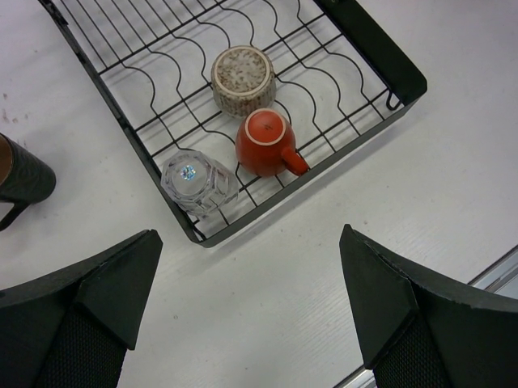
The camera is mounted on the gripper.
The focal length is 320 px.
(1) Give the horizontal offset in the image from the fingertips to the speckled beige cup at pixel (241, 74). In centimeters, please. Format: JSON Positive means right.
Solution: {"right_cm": -1.3}
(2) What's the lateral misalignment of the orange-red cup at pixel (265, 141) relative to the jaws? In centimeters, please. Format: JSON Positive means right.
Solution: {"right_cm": 1.0}
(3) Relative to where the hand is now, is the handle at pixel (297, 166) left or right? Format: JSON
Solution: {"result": "right"}
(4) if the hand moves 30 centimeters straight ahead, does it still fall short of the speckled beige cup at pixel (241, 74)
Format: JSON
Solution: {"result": false}
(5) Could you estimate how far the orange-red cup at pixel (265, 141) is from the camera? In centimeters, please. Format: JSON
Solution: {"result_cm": 28.9}
